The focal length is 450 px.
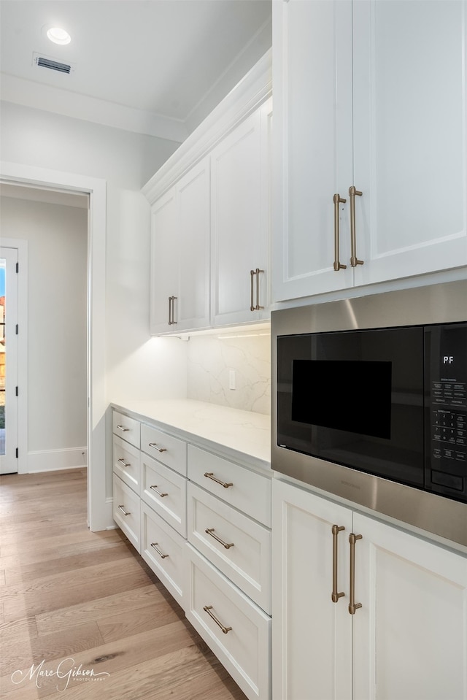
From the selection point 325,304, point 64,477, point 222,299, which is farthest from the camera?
point 64,477

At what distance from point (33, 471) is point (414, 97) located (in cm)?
466

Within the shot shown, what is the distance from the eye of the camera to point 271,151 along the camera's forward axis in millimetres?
1761

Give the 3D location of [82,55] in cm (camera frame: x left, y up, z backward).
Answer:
(86, 168, -256)

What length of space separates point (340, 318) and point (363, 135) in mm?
428

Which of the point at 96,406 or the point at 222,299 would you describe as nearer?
the point at 222,299

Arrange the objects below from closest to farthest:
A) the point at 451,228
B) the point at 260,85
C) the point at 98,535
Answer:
the point at 451,228
the point at 260,85
the point at 98,535

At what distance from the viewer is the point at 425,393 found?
0.86m

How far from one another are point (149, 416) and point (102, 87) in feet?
7.01

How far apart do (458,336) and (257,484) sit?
32.4 inches

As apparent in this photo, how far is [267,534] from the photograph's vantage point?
1.36m

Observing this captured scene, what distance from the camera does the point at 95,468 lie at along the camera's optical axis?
121 inches

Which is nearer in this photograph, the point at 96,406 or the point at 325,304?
the point at 325,304

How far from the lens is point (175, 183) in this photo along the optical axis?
9.07 ft

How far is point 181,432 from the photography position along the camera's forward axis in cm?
194

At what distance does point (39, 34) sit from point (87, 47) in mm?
249

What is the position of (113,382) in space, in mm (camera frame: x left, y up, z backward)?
(837, -229, -3121)

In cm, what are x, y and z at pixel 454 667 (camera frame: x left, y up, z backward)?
(-40, -57, -81)

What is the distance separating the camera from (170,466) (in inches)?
81.7

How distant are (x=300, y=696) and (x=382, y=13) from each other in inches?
67.6

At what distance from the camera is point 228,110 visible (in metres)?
1.98

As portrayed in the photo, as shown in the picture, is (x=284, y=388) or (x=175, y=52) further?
(x=175, y=52)

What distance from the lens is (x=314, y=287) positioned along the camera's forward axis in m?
1.20
